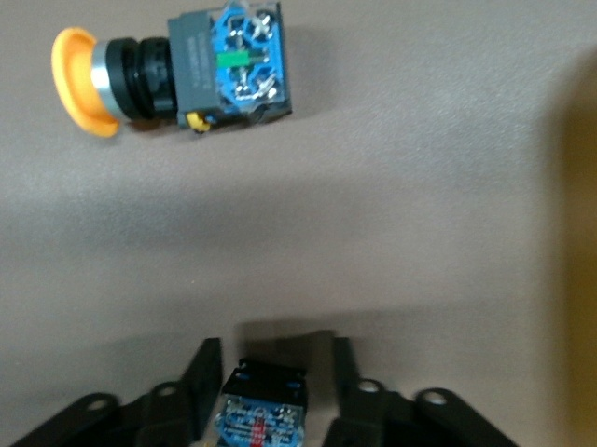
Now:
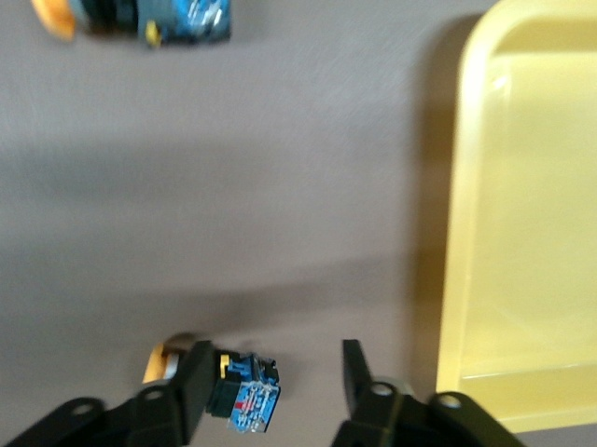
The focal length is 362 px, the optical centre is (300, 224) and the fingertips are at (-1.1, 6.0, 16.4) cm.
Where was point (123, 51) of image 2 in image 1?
[171, 139]
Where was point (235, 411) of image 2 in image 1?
out of view
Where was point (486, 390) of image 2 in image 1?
out of view
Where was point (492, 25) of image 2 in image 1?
out of view
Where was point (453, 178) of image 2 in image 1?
out of view
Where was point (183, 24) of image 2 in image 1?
[231, 105]
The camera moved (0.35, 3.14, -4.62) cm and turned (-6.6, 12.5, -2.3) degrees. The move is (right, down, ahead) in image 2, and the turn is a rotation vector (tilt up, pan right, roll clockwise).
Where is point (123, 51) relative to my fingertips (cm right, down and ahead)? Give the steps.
Match in image 1: (171, 139)
Lens distortion: small
With the camera's turn undone = (171, 139) rotated by (6.6, -12.5, 2.3) degrees = (71, 73)
Shift in x = 71 - 123 = -52 px
Pixels from centre = 71 - 300 = -229 px
Depth = (focal length * move right - pixels from centre * move ahead) / shift = (362 * 0.35 - (-229) * (-4.62)) / (-52) = (126.7 - 1057.98) / (-52) = -931.28 / (-52) = 17.9 cm
Right of the camera: about -8.9 cm
Down from the camera: about -8.7 cm
From the fingertips = (right, down, depth) - fingertips = (-8.9, -8.7, 17.9) - (-1.1, 6.0, 16.4) = (-7.8, -14.7, 1.5) cm
Between the fingers? no
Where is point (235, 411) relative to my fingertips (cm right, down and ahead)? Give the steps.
Match in image 1: out of view, so can't triangulate
Estimated depth: about 21.4 cm
Right of the camera = (x - centre x) * depth / focal length = (235 - 300) * 21.4 / 362 = -3.8 cm
Down from the camera = (y - centre y) * depth / focal length = (411 - 224) * 21.4 / 362 = 11.1 cm
From the fingertips = (right, down, depth) - fingertips = (-3.8, 11.1, 21.4) - (-1.1, 6.0, 16.4) = (-2.7, 5.1, 5.0) cm
Between the fingers? no
